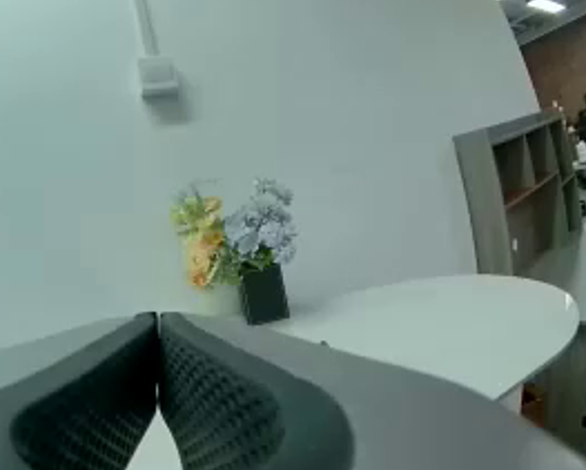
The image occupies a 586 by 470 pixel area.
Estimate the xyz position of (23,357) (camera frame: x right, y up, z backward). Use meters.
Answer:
(-0.063, -0.036, -0.068)

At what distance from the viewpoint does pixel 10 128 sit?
1.718ft

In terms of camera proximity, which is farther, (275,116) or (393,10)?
(393,10)

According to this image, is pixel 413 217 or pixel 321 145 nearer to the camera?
pixel 321 145

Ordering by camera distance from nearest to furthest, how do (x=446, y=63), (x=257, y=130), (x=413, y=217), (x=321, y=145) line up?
(x=257, y=130), (x=321, y=145), (x=413, y=217), (x=446, y=63)

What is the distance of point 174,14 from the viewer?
72.0 centimetres

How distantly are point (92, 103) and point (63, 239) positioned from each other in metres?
0.323

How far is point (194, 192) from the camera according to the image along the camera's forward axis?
67.9cm

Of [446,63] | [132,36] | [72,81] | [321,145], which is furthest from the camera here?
[446,63]

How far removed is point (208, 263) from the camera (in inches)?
22.37

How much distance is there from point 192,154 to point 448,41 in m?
1.286

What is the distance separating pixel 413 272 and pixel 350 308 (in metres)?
0.475

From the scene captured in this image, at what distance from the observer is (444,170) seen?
50.14 inches

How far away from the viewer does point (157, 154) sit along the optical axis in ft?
2.346

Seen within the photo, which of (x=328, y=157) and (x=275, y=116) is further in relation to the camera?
(x=328, y=157)

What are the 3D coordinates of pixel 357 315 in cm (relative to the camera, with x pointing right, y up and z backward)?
(13.2, -16.1, -73.5)

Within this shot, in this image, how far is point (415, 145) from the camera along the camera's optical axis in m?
1.188

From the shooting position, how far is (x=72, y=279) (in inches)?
24.73

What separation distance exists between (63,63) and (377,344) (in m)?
0.865

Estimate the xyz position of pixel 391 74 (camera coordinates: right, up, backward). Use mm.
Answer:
(369, 527, -1140)

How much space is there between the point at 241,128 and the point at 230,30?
288mm

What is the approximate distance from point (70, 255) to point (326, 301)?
0.584 m

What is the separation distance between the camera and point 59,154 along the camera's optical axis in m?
0.591
